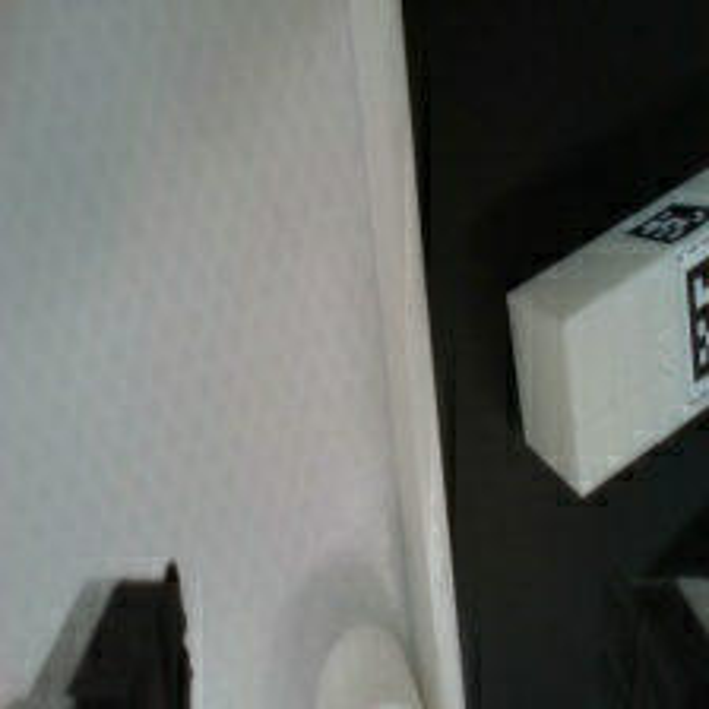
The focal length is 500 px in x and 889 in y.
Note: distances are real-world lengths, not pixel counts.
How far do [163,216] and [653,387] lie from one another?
0.142 metres

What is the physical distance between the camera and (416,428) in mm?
160

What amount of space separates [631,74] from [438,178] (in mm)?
70

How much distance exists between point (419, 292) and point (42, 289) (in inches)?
4.14

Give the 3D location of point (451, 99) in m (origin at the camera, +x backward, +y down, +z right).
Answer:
(-0.153, -0.043, 0.028)

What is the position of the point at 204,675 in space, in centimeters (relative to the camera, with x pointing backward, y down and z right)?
(-15.4, 5.6, -4.8)

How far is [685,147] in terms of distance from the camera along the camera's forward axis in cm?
17.4

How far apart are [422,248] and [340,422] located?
1.57 inches

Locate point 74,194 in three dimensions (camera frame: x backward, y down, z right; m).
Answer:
(-0.132, -0.023, -0.075)

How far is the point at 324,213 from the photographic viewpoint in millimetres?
147

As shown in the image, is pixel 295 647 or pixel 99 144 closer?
pixel 99 144

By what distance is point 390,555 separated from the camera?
0.539 feet

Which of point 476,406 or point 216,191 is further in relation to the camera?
point 476,406

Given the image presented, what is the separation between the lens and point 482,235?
160 millimetres

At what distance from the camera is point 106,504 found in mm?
142

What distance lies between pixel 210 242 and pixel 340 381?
0.146ft

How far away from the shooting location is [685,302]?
5.72 inches

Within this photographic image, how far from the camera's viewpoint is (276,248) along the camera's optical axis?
145 millimetres

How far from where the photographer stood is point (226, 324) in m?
0.144

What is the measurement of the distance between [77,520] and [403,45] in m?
0.120
